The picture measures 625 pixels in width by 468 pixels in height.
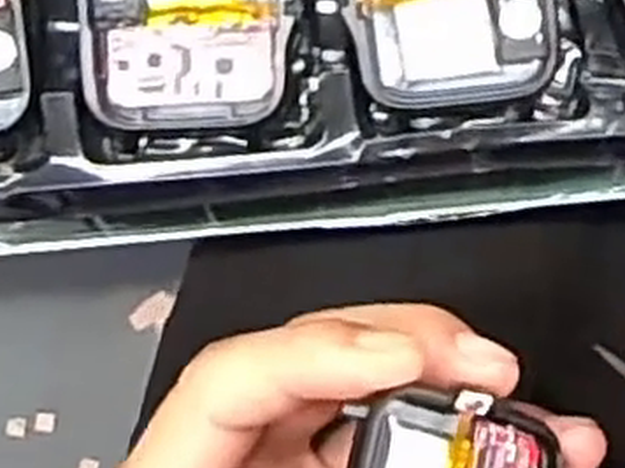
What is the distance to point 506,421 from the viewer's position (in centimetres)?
21.4

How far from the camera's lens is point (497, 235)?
0.637 meters

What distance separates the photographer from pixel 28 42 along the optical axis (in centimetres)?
21.1

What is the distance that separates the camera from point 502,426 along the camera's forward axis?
213 millimetres

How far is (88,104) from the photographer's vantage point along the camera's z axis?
0.212 meters

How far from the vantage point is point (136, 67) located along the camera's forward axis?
0.214 meters

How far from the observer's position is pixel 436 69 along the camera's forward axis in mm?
209
